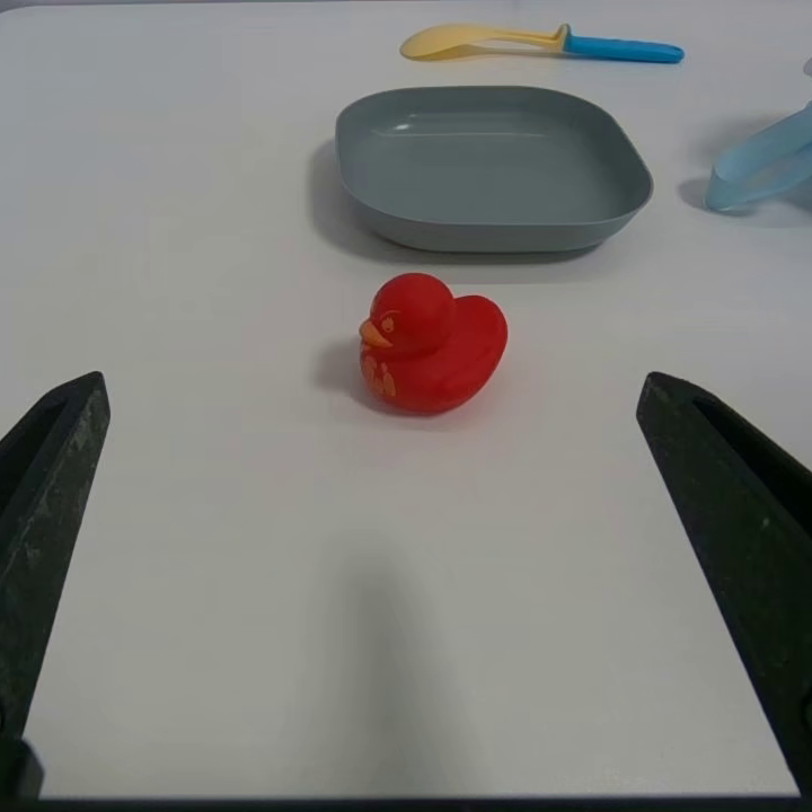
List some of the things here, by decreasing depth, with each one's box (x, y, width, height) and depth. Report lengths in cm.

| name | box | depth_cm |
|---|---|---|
| yellow and blue spoon | [400, 24, 285, 39] | 46.3 |
| gray plastic bowl | [336, 87, 316, 166] | 35.2 |
| red rubber duck | [360, 273, 148, 141] | 23.3 |

